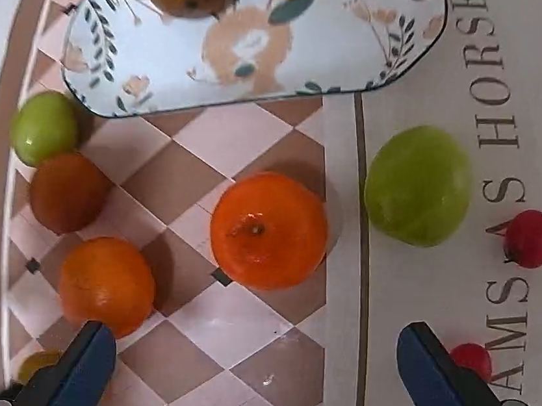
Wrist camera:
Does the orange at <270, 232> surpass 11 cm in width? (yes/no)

No.

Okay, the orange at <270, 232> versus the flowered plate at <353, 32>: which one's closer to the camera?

The orange.

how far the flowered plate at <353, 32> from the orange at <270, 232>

14.4 cm.

